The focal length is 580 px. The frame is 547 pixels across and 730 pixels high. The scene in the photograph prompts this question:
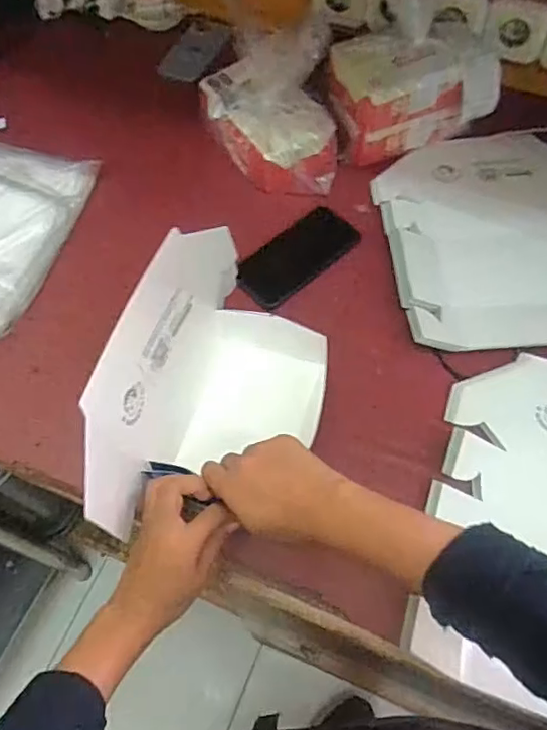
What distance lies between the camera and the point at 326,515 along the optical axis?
0.445 metres

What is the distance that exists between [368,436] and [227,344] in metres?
0.189

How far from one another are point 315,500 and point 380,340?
0.282 meters

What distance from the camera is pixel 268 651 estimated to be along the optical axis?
50.05 inches

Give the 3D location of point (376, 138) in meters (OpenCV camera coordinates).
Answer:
(0.136, -0.299, 0.771)

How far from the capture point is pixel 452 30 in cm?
72.5

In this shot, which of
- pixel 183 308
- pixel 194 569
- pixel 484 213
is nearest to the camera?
pixel 194 569

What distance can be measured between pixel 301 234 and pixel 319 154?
111 millimetres

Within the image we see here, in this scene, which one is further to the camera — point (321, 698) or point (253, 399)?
point (321, 698)

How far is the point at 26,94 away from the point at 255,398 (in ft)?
2.366

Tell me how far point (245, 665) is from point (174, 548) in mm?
939

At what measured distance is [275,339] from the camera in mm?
570

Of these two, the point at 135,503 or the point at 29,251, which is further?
the point at 29,251

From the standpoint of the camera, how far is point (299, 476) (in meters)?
0.458

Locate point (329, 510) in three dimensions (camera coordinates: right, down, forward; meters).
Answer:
(0.042, 0.111, 0.445)

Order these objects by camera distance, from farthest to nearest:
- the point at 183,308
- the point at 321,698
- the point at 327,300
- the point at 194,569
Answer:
the point at 321,698
the point at 327,300
the point at 183,308
the point at 194,569

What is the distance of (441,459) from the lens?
1.999 feet

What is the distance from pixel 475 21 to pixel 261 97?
0.301 m

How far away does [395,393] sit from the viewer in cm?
65.9

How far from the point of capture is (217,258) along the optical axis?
0.562 meters

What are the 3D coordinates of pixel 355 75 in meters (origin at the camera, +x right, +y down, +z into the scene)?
(0.106, -0.372, 0.753)

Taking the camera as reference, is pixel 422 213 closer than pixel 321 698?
Yes

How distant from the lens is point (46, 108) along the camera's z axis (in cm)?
93.2
